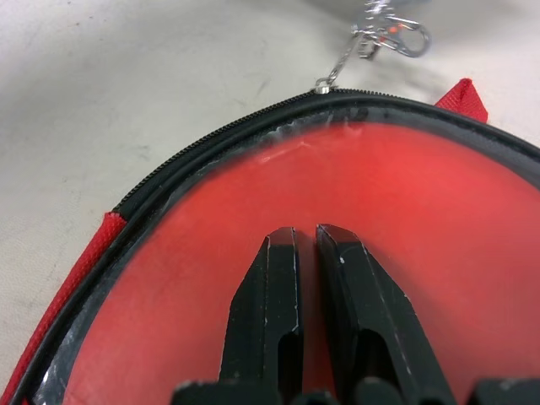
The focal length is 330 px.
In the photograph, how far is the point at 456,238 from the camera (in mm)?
106

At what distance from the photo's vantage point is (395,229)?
4.21 inches

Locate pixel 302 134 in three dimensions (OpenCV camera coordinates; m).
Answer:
(0.013, -0.024, 0.120)

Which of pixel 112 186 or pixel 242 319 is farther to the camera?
pixel 112 186

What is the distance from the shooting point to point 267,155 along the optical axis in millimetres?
116

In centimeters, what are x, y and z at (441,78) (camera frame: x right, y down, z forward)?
(8.0, -5.6, 14.9)

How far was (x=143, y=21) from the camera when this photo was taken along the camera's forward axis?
17.3 centimetres

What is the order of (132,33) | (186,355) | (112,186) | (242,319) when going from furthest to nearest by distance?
1. (132,33)
2. (112,186)
3. (186,355)
4. (242,319)

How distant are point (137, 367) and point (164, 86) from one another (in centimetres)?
11.6

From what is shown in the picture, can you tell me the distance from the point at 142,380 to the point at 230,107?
0.107m

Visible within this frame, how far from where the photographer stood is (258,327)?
0.062 metres

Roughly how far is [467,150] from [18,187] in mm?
169

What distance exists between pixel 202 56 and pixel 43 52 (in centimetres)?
7.9

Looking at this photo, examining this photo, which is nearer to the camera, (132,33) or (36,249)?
(36,249)

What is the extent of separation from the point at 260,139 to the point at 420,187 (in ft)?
0.189

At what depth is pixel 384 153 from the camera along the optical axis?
0.121 m

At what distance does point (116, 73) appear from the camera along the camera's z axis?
0.155m

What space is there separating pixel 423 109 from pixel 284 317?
0.336 feet

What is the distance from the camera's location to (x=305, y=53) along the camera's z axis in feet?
0.511

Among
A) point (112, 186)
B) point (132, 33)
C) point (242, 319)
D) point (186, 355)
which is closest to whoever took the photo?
point (242, 319)

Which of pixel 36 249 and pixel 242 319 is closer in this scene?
pixel 242 319

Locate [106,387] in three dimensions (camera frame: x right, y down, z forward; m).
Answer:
(-0.039, 0.046, 0.082)

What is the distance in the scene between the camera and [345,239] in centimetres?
8.6
